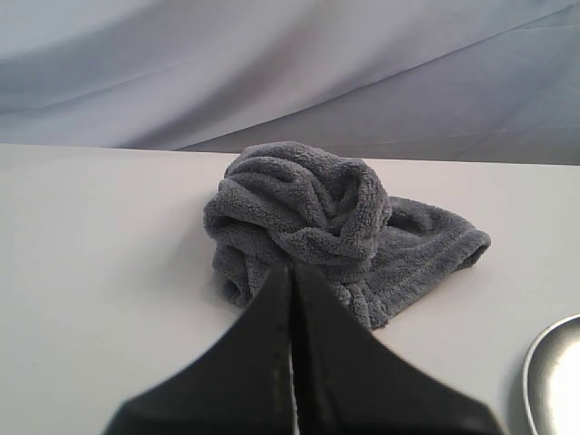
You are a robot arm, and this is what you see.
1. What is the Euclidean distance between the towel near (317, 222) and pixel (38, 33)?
approx. 92.5 centimetres
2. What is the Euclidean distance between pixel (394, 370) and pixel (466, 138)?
approx. 113.6 centimetres
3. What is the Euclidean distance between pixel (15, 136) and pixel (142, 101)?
approx. 34.7 centimetres
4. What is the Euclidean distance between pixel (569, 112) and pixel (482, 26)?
approx. 30.2 centimetres
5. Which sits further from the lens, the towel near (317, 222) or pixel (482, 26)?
pixel (482, 26)
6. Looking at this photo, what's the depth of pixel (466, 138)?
approx. 110.7 centimetres
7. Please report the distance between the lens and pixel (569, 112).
approx. 106.5 centimetres
